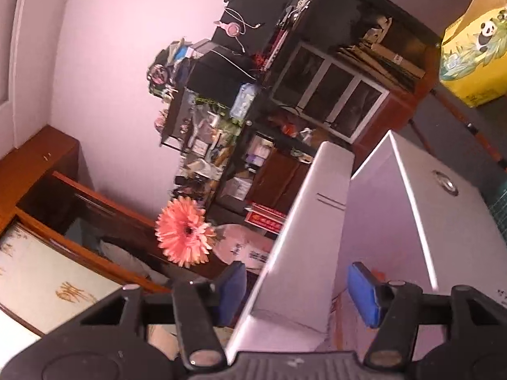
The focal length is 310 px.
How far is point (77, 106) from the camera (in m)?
2.131
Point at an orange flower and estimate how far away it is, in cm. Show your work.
Position in the image: (185, 236)
Endpoints: (169, 201), (198, 263)
Size in the image = √((198 - 169)² + (263 - 201)²) = 68 px
Physical size ≈ 9.5 cm
Depth = focal length · physical size / size in the image = 310 · 9.5 / 68 = 43.3 cm
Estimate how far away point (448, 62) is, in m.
0.269
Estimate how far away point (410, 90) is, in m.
1.490
